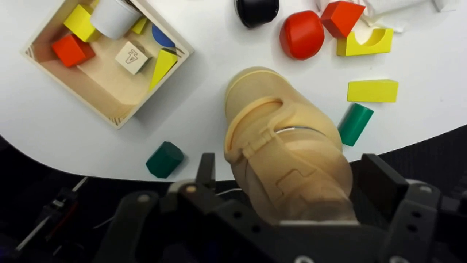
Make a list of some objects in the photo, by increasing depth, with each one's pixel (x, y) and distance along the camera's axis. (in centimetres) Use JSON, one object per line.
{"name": "white cup", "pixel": [113, 18], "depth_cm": 29.8}
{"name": "yellow rectangular block", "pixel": [78, 22], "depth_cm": 31.4}
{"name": "red block", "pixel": [339, 18], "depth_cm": 32.4}
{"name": "red rounded object", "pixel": [302, 37], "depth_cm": 32.4}
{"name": "red block", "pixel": [70, 50], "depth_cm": 32.5}
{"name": "wooden number block", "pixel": [132, 57], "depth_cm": 33.4}
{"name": "yellow rectangular block", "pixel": [139, 27], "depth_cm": 33.6}
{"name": "yellow triangular block", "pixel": [166, 58], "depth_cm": 33.7}
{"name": "yellow arch block", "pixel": [380, 41], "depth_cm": 34.6}
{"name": "wooden box", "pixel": [103, 85], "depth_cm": 37.2}
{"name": "green cylinder block", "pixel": [168, 157], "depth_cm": 38.0}
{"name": "yellow rectangular block", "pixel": [386, 91], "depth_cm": 38.1}
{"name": "green cylinder block", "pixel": [358, 116], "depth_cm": 39.2}

